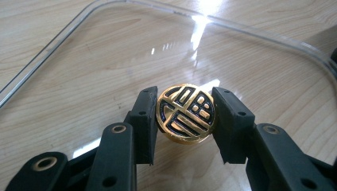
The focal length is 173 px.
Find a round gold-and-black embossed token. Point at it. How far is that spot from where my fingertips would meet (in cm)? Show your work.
Where the fingertips would meet: pixel (183, 107), depth ≈ 11.4 cm
Round gold-and-black embossed token: pixel (187, 115), depth ≈ 9.0 cm
Forward = object depth - fingertip depth = 9.0 - 11.4 = -2.4 cm
Right of the fingertips ≈ 0.0 cm
Down from the fingertips ≈ 0.3 cm
Distance = √(forward² + right² + down²) = √((-2.4)² + 0.0² + 0.3²) = 2.4 cm
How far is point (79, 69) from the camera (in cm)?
14.9
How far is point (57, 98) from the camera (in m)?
0.133
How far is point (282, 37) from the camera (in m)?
0.189
